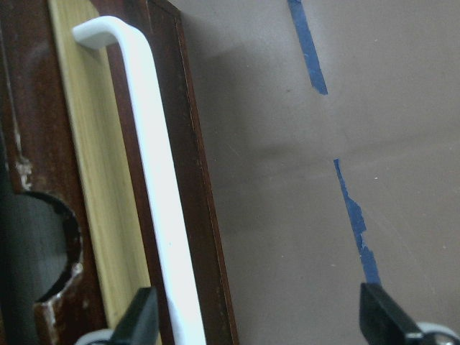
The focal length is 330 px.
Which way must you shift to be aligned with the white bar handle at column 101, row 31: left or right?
left
